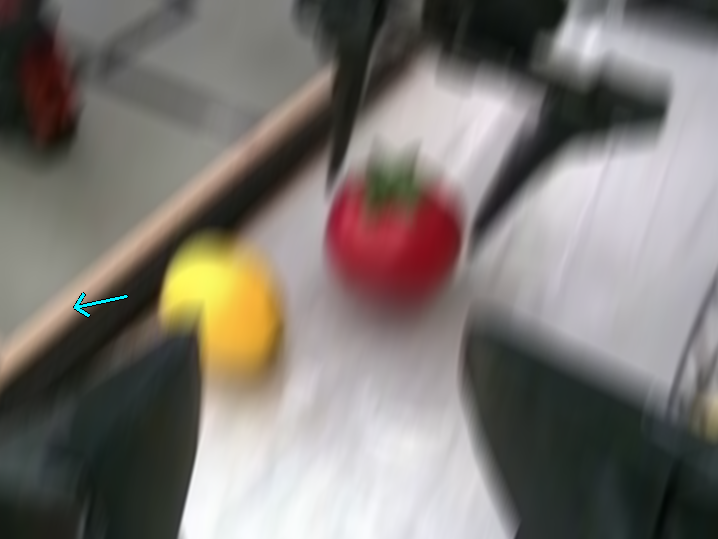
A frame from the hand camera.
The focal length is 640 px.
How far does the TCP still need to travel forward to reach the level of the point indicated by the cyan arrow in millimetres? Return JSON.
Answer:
{"answer_mm": 195}
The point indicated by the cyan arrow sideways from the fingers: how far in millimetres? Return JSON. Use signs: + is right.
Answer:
{"right_mm": -111}
